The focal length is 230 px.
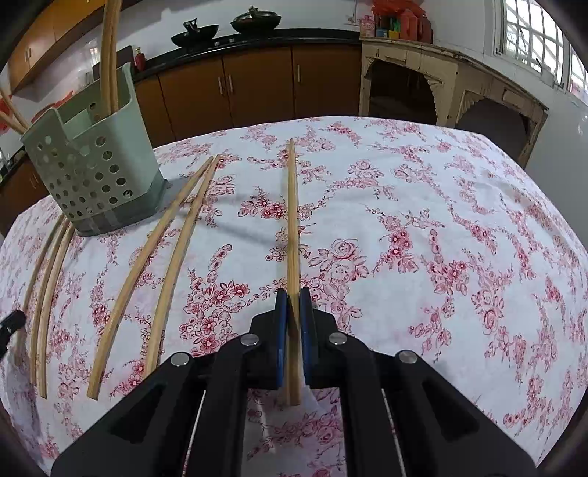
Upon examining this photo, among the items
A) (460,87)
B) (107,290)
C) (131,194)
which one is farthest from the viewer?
(460,87)

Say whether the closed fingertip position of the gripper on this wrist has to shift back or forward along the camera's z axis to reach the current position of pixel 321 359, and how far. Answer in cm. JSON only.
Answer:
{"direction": "back", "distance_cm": 6.1}

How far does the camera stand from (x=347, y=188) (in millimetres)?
202

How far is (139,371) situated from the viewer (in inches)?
3.90

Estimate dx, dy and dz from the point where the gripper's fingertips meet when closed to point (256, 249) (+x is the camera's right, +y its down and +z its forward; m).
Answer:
(-0.027, -0.029, 0.030)

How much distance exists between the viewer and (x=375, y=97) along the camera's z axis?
103.0 centimetres

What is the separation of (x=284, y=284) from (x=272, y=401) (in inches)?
2.83

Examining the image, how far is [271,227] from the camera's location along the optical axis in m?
0.173

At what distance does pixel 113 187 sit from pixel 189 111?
1.263 m

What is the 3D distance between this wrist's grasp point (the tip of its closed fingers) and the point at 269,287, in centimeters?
2.0

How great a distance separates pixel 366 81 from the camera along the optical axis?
40.81 inches

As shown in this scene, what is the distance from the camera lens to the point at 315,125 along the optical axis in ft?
0.975

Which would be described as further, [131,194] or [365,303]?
[131,194]

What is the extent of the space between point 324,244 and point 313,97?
1338 mm

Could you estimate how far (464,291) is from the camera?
0.126m

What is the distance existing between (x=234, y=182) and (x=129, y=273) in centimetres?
13.0

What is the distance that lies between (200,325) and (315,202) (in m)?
0.130

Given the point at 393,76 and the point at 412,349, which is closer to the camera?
the point at 412,349

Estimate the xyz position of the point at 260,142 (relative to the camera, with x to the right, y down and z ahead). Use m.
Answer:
(-0.042, -0.121, 0.267)

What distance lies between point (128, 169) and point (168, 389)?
0.180m

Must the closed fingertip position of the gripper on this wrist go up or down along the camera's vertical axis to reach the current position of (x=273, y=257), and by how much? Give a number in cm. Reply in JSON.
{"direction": "up", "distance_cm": 2.4}

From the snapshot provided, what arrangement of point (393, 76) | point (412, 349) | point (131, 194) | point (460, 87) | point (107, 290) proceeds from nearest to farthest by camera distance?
1. point (412, 349)
2. point (107, 290)
3. point (131, 194)
4. point (460, 87)
5. point (393, 76)

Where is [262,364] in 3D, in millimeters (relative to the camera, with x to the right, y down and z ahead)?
(-10, 41, 66)

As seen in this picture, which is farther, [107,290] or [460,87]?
[460,87]

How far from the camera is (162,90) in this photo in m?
0.935

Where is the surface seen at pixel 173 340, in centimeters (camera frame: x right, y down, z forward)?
(-7.4, 6.3, 11.5)

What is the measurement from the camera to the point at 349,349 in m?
0.069
